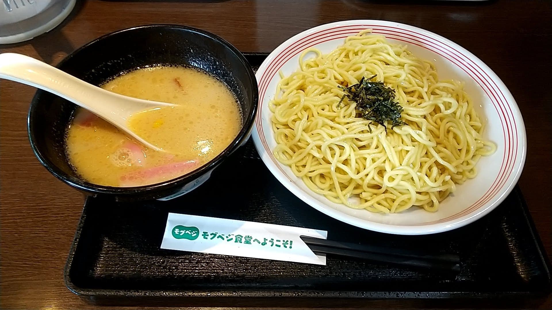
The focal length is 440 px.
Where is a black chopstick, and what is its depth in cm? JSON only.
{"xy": [385, 254], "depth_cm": 34.8}
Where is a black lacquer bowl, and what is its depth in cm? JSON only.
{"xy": [133, 58], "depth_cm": 40.2}
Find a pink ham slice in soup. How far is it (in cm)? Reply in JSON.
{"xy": [157, 174], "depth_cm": 34.8}
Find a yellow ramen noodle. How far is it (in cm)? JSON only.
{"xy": [377, 151], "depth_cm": 39.2}
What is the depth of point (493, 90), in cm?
41.9
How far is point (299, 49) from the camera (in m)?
0.453
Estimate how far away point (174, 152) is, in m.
0.359
